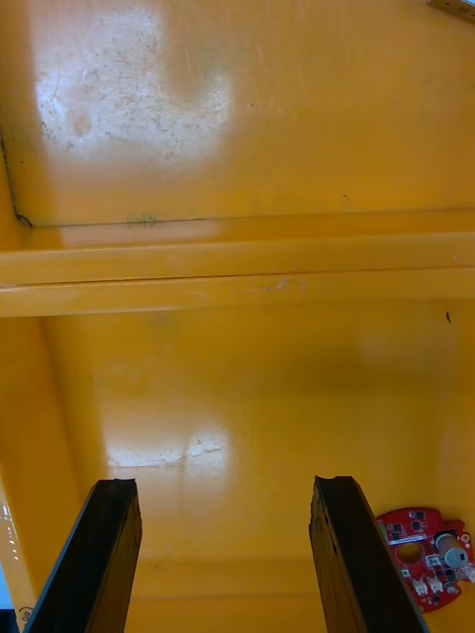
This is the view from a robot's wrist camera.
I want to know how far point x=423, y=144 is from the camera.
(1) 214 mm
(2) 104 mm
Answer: 1
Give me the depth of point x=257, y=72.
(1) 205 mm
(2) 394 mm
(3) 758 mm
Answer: 1
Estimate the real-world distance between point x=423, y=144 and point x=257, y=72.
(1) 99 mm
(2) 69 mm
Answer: 1
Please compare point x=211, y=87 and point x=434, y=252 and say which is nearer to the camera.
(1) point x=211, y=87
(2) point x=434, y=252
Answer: 2
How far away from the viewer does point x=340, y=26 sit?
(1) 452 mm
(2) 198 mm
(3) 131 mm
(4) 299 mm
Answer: 2
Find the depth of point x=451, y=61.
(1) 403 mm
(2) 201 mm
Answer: 2
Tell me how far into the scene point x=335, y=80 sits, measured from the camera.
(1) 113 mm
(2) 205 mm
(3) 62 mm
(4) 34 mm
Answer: 2
